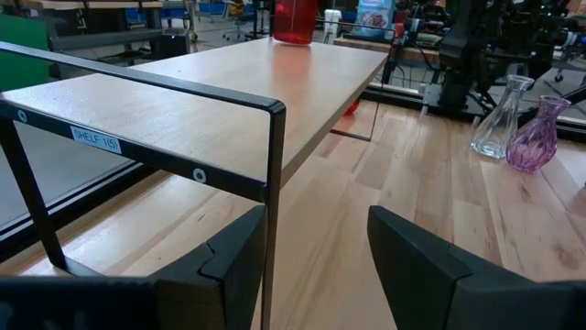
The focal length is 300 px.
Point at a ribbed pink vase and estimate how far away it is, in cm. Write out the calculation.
Pixel: (532, 147)
Opposite edges: (527, 123), (556, 145)
Size in pixels = √((556 − 527)² + (145 − 123)²) = 36 px
Actual size ≈ 5.3 cm
Depth = focal length × actual size ÷ size in pixels = 300 × 5.3 ÷ 36 = 44.2 cm
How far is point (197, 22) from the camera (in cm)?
407.6
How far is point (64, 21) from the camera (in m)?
2.964
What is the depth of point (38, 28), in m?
2.508
